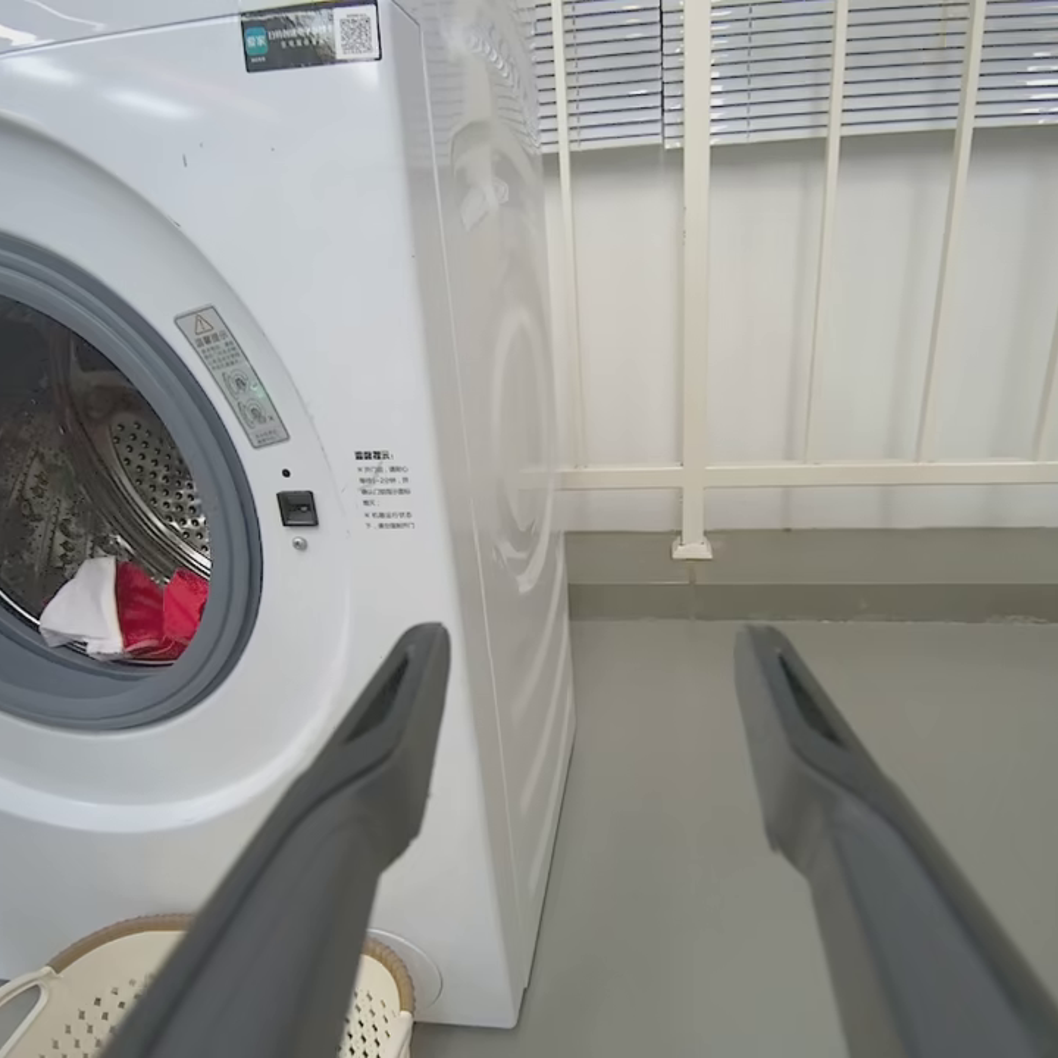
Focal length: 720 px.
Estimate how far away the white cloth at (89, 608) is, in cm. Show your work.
True size: about 6.2 cm
Opposite edges: (43, 613), (116, 606)
Size in pixels = sqrt((116 - 43)^2 + (613 - 606)^2) = 73 px
Distance from the camera = focal length * true size / size in pixels = 720 * 6.2 / 73 = 61.2 cm
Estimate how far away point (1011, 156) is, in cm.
118.0
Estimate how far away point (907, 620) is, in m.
1.29
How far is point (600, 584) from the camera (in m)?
1.36
